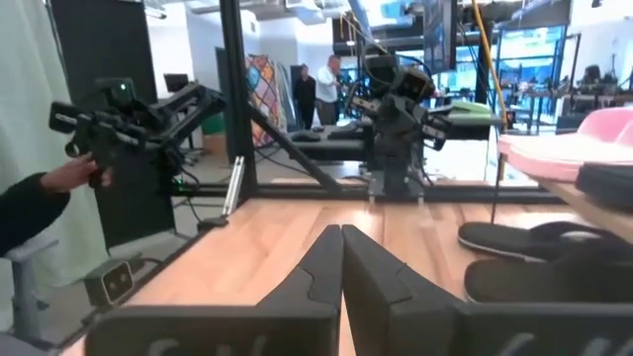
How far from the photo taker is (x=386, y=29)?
4264 mm

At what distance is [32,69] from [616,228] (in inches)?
91.09

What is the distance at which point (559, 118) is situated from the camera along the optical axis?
4.002m

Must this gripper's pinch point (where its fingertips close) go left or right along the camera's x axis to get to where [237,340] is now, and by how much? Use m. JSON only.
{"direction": "left", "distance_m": 0.019}

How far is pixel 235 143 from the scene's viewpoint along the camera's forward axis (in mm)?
765

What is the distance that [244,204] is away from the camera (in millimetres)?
773

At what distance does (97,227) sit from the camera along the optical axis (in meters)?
2.047

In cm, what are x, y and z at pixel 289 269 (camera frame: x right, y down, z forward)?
(-3.7, 13.4, 48.2)

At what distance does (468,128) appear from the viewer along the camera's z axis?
96.2 cm

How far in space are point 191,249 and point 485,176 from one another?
28.70 inches

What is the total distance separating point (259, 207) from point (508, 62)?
4.706 metres

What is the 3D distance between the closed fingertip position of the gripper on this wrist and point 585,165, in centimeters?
30.9

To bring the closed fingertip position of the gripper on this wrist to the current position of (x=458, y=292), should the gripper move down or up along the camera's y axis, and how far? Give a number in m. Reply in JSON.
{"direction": "down", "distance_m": 0.125}

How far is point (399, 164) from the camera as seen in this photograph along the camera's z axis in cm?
73.1

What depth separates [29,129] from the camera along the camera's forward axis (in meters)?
1.672

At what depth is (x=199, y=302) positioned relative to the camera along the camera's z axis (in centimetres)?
41.8

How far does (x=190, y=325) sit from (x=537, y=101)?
5.117 m

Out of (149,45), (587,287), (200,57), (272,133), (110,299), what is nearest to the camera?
(587,287)

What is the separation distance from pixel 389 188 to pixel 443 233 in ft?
0.649

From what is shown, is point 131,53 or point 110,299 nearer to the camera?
point 110,299

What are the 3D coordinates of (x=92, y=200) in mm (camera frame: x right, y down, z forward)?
(-1397, 127, 2007)

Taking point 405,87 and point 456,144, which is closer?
point 405,87

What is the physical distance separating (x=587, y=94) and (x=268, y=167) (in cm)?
455.1

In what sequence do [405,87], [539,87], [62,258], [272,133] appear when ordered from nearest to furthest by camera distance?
[405,87] → [272,133] → [62,258] → [539,87]

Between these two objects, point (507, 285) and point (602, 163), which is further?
point (507, 285)

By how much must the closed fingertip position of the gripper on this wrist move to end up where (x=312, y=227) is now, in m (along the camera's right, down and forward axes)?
(-0.014, 0.074, 0.516)

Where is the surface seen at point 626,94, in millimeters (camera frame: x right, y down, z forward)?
(3463, -948, 3513)
